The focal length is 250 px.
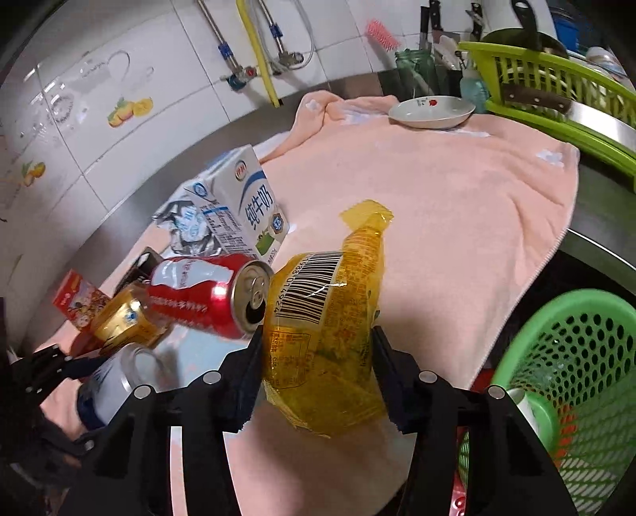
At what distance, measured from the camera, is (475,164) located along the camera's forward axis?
0.777ft

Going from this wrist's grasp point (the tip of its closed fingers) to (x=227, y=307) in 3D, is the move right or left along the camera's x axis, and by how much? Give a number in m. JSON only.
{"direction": "left", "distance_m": 0.057}

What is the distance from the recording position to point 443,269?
16.9 centimetres

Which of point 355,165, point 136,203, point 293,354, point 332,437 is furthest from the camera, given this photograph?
point 136,203

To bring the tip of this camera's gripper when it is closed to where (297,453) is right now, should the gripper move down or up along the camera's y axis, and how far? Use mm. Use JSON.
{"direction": "down", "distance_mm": 73}

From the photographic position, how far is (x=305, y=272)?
114 mm

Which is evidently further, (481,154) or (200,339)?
(481,154)

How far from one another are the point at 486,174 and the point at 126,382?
40.2 centimetres

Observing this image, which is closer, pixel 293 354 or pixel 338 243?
pixel 293 354

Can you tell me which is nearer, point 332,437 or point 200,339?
point 332,437

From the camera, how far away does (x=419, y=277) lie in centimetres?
17.2

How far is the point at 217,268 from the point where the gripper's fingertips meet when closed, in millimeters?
81

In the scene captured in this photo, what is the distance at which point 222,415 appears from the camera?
62mm

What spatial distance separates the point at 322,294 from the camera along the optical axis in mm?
107

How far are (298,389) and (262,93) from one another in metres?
0.610

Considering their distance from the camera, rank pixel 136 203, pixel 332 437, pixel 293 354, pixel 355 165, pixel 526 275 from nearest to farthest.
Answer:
1. pixel 293 354
2. pixel 332 437
3. pixel 526 275
4. pixel 355 165
5. pixel 136 203

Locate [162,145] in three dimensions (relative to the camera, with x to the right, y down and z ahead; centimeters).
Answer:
(-31.3, -25.0, 37.3)

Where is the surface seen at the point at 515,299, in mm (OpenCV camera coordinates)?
(181, 27, 168)

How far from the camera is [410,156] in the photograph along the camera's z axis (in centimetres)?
29.8

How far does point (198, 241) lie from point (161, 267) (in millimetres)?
45

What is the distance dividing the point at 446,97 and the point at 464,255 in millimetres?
468

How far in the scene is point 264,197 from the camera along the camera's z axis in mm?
224

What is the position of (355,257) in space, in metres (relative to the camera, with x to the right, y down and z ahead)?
(0.019, -0.006, 0.121)

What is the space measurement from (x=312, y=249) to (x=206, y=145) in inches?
14.90

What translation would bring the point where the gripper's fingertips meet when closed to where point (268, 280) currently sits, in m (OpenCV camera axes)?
(-0.037, -0.028, 0.050)

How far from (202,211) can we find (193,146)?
1.068 ft

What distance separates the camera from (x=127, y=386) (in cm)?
12.3
